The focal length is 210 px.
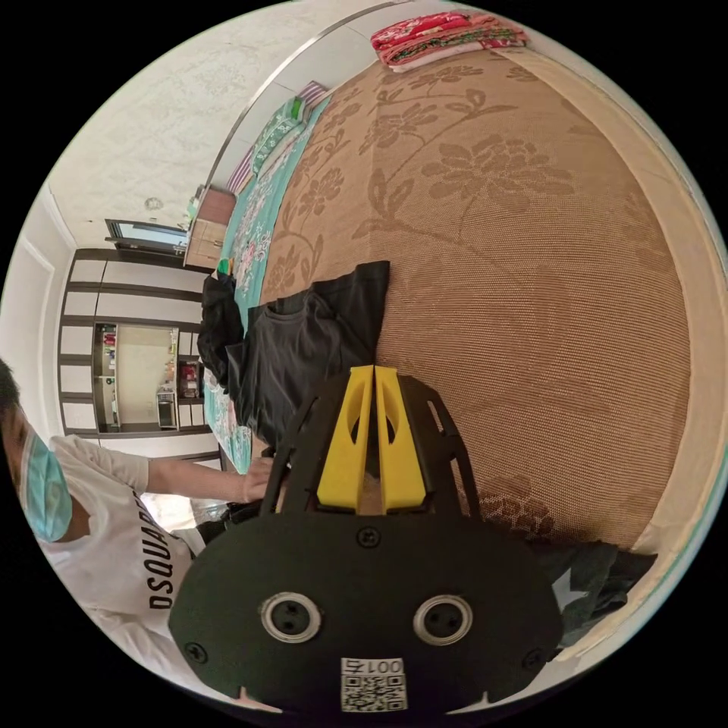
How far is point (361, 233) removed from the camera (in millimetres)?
305

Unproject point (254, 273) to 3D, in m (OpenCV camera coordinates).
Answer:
(-0.390, -0.340, 0.636)

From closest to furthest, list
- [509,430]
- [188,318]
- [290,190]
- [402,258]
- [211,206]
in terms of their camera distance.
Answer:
[509,430]
[402,258]
[290,190]
[211,206]
[188,318]

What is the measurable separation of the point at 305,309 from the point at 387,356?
195 millimetres

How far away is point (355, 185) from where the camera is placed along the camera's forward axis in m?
0.317

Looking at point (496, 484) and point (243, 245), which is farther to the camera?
point (243, 245)

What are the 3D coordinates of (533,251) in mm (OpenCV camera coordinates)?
(163, -117, 150)

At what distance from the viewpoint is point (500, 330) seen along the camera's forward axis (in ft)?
0.586

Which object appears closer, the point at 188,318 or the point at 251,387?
the point at 251,387

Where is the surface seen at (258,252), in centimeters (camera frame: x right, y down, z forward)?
(-38.0, -41.9, 62.6)

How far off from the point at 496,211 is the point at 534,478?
0.903 feet

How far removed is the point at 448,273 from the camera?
21.4 cm

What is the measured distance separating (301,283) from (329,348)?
0.662ft

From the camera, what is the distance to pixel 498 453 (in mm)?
174

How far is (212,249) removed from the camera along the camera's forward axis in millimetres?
1566

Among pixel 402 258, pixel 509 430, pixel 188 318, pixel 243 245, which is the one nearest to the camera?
pixel 509 430

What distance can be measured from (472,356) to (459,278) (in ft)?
0.282

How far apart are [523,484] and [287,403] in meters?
0.418

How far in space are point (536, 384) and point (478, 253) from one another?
0.476 feet

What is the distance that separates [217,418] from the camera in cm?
97.2

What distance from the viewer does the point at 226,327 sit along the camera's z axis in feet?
2.240

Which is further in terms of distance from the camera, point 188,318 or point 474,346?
point 188,318

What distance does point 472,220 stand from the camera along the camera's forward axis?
0.623ft
